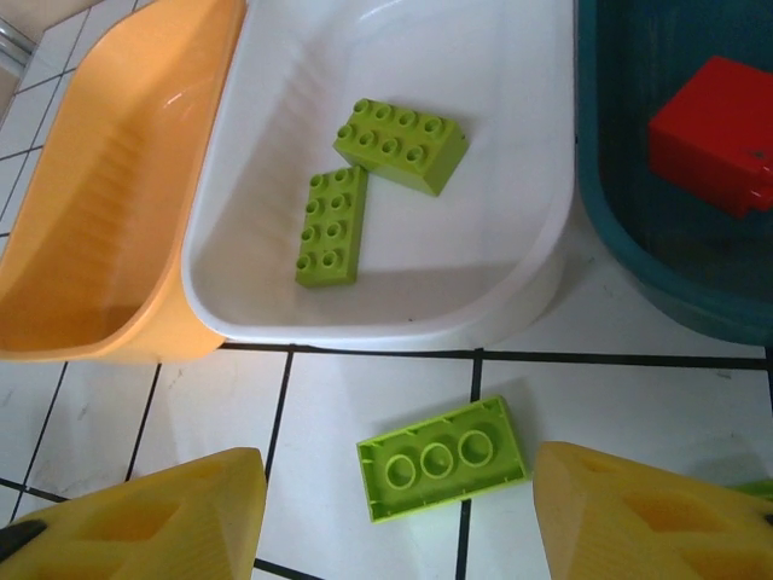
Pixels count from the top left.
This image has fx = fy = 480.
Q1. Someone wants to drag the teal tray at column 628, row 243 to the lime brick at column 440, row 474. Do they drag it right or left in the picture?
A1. left

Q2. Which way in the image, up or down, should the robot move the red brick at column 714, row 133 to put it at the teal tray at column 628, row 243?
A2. down

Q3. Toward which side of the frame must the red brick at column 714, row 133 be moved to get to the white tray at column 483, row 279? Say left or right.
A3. left

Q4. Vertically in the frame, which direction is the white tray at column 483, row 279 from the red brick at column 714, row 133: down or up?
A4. down

